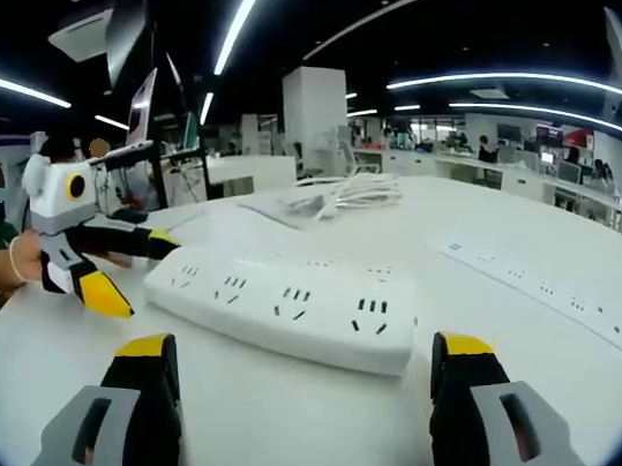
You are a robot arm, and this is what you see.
What distance is the spot at (x=209, y=39) from the camera at?

2.7 metres, roughly.

Looking at this photo, what's the depth of the spot at (x=488, y=155)?

I'd estimate 2.1 metres.

Estimate the true distance between the spot at (x=276, y=118) and the spot at (x=488, y=155).

It comes to 4.5 metres.

So how far is the spot at (x=402, y=105) from the spot at (x=472, y=134)?

Approximately 1.7 metres.

Need depth of the spot at (x=472, y=134) from the camera.

Around 3.9 metres.

Tell me the distance from the viewpoint to the spot at (x=402, y=105).

Its depth is about 4.7 metres.

